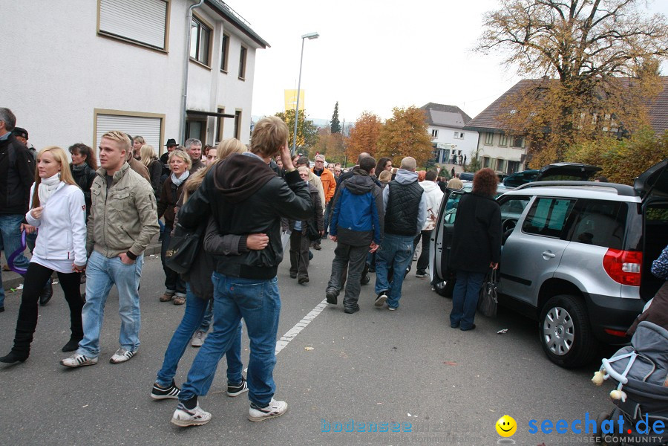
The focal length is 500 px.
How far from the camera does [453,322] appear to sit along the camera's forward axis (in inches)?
245

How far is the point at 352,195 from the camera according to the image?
6.48 m

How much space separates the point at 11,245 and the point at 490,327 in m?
5.75

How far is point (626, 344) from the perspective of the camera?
4570 millimetres

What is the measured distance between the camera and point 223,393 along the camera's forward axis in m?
3.96

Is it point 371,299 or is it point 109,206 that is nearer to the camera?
point 109,206

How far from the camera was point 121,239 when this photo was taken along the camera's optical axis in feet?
13.8

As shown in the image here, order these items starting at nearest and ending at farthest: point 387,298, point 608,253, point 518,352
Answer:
point 608,253
point 518,352
point 387,298

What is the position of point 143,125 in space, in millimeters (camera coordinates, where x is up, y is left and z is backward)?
(2781, 5466, -14430)

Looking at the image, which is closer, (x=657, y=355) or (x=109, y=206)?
(x=657, y=355)

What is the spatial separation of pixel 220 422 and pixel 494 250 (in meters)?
3.68

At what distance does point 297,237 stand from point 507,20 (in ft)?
76.2

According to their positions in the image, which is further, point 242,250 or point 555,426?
point 555,426

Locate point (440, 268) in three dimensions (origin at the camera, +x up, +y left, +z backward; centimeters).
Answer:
(-67, -157, -740)

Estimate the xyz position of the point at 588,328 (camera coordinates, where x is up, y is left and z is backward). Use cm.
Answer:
(-99, -239, -472)

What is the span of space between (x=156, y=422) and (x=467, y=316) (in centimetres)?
387

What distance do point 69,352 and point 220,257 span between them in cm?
234

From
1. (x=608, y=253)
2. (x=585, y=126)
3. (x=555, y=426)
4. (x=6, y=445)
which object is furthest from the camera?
(x=585, y=126)

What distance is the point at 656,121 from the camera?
3344 cm

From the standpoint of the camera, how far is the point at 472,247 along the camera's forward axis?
5.86 metres

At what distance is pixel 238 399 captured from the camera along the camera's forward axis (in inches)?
153

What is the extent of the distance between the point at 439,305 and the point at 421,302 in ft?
0.82

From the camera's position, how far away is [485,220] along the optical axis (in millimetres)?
5828
